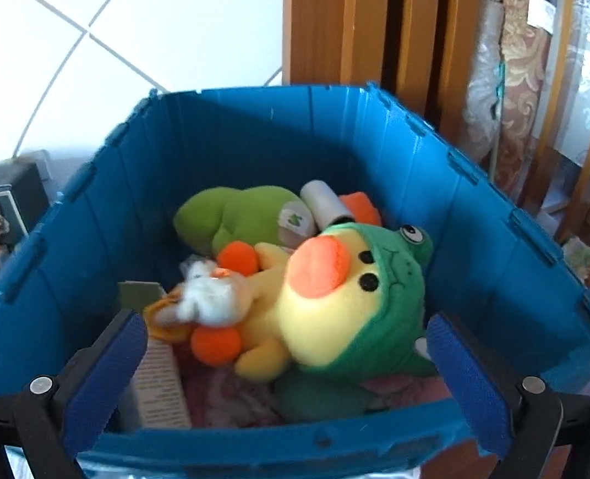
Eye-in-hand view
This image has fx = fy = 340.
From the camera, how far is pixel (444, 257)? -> roughly 33.6 cm
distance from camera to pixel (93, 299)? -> roughly 26.4 cm
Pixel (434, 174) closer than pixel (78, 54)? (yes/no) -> yes
